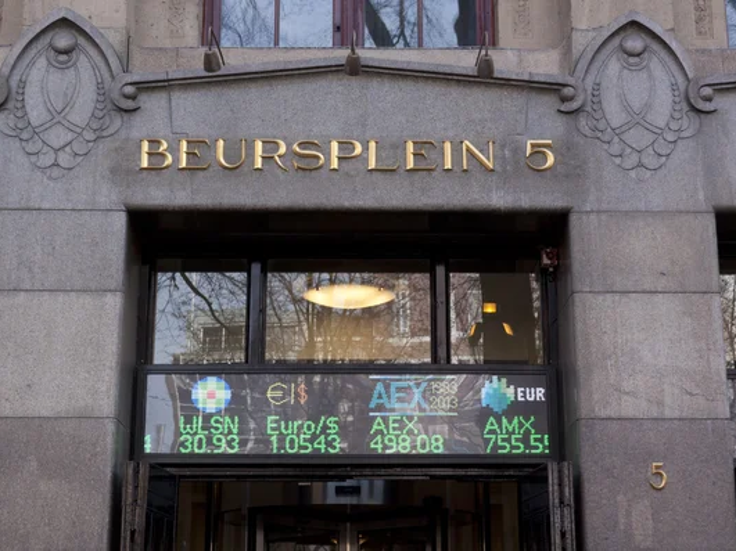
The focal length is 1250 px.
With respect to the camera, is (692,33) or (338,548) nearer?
(692,33)

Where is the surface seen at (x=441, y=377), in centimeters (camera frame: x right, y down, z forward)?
(73, 101, 1233)

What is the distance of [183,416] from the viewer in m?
12.2

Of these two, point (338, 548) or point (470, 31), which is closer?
point (470, 31)

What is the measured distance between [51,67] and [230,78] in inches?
70.2

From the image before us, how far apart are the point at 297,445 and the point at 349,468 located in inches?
22.3

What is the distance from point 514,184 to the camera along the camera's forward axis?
479 inches

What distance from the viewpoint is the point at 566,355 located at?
12.3m

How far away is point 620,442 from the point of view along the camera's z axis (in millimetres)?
11488

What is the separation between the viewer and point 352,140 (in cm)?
1229

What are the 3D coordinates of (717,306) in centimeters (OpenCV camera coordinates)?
(331, 30, 1184)

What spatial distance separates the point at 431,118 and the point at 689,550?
4753 millimetres

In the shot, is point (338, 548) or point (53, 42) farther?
point (338, 548)

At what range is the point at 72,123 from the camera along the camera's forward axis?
40.1 ft

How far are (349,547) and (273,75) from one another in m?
7.12

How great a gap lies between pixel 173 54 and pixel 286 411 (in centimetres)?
389

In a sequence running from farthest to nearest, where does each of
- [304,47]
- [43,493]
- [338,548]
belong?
[338,548] > [304,47] > [43,493]

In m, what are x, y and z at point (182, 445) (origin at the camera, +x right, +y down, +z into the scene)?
(-1.81, 1.66, 12.16)

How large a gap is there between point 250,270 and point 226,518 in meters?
4.82

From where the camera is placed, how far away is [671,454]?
37.6ft

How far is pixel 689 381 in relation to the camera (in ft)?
38.2

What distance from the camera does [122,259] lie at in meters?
11.9

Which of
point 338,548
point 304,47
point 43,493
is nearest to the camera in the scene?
point 43,493
